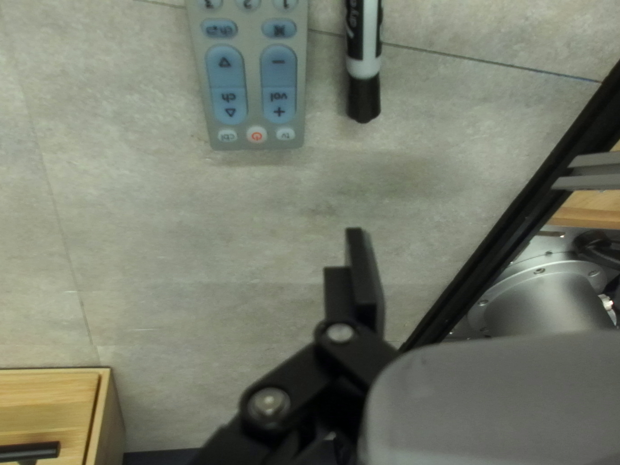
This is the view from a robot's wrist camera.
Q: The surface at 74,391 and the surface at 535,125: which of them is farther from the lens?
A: surface at 74,391
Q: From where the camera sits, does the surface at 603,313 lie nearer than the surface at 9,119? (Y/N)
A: N
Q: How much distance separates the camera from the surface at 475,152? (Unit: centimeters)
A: 27.9
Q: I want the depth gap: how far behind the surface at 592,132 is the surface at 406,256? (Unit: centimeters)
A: 10.5
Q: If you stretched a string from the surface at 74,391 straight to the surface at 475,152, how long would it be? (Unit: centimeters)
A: 39.3
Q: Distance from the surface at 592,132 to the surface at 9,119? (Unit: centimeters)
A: 30.5
